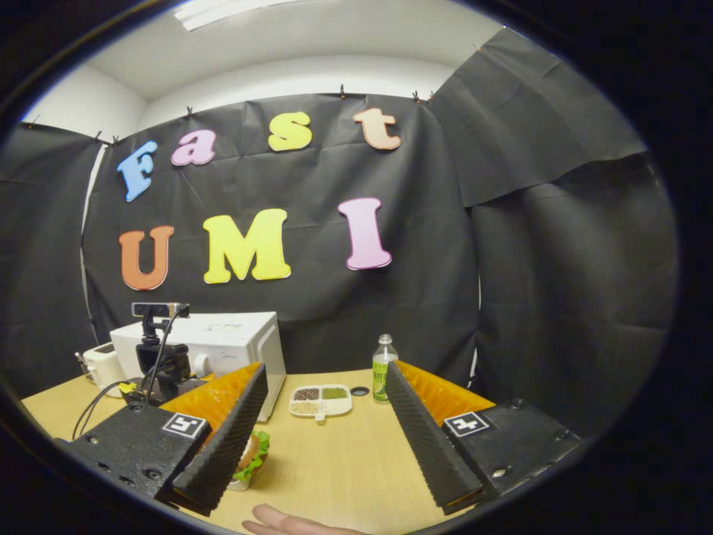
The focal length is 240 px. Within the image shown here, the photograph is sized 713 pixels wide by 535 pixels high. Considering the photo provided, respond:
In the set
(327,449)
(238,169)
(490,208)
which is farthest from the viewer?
(238,169)

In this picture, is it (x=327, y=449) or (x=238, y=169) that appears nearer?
(x=327, y=449)

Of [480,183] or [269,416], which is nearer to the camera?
[269,416]

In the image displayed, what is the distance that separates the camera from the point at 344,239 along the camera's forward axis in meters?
0.867

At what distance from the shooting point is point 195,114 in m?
0.772

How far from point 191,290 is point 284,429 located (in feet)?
2.344

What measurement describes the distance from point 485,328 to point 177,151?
1.610 meters

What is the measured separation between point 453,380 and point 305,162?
1.208 m

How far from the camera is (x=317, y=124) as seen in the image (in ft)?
2.888

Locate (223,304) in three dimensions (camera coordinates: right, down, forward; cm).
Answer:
(-51.0, 16.2, 80.5)

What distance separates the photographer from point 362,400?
52.8 cm

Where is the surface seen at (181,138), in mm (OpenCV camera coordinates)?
(-818, -743, 762)

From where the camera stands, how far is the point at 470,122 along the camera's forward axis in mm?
704

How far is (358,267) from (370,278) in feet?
0.207

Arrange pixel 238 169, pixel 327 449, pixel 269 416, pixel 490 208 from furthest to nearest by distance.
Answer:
1. pixel 238 169
2. pixel 490 208
3. pixel 269 416
4. pixel 327 449

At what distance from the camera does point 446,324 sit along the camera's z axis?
33.95 inches

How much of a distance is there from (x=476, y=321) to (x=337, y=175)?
33.76 inches

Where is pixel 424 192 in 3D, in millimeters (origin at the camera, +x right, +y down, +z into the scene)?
(284, -339, 898)

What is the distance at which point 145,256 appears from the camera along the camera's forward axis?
729mm

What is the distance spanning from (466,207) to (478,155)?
0.831 ft

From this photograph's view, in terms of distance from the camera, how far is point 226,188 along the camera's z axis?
0.831 meters

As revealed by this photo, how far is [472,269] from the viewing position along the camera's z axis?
865mm
